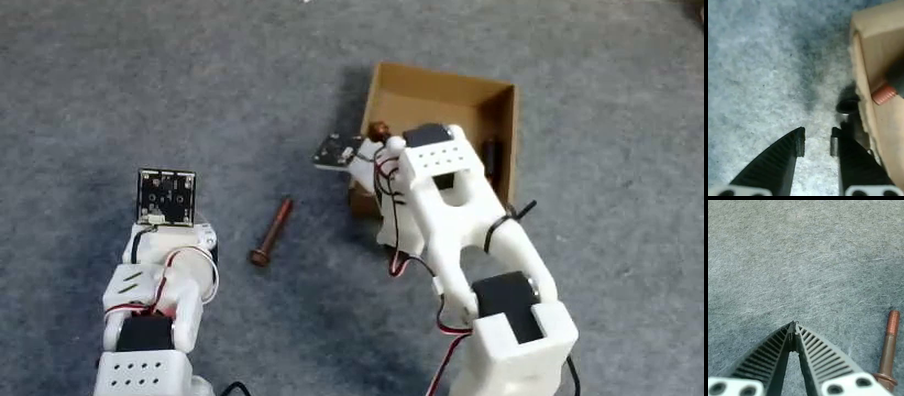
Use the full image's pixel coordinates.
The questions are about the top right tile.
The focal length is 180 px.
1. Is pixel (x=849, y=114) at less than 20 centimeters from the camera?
yes
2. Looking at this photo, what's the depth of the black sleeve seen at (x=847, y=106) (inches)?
4.6 inches
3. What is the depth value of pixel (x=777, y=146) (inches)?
4.1 inches
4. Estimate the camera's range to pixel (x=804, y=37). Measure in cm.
10.8 centimeters
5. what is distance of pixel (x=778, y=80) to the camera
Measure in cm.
12.4 centimeters
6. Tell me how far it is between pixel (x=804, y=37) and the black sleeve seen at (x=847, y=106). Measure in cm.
5.1 centimeters
